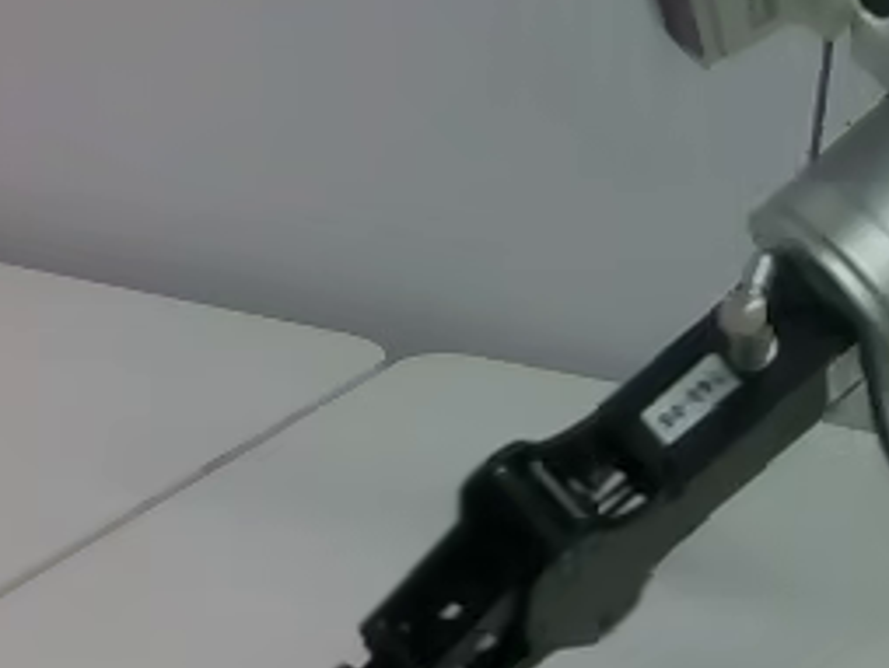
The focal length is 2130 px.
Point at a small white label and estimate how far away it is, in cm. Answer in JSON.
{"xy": [705, 386], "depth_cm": 47.2}
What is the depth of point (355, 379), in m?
0.868
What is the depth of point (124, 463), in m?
0.754
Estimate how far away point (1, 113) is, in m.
0.956
